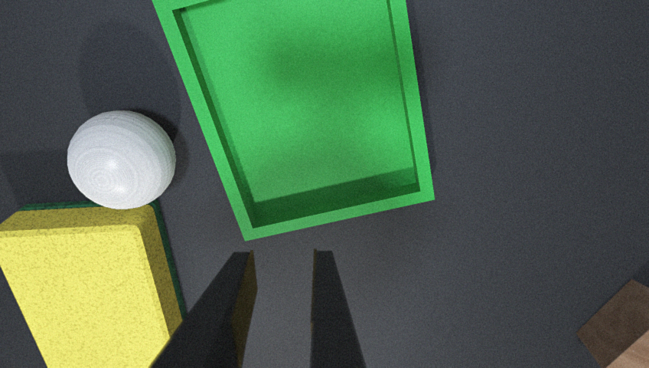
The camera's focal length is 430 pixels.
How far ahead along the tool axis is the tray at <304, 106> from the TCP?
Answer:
Looks like 10.5 centimeters.
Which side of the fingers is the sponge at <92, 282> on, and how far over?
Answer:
Should be 9.5 centimeters to the left.
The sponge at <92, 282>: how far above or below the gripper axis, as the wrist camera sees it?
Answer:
Jog 6.7 centimeters down.
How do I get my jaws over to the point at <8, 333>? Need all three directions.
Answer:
16.9 centimeters to the left, 12.4 centimeters down and 10.3 centimeters forward from the fingertips.
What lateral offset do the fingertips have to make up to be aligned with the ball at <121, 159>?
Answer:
I'd say 6.6 centimeters to the left.
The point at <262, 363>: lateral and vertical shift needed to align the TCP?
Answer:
I'd say 2.9 centimeters to the left and 15.0 centimeters down.
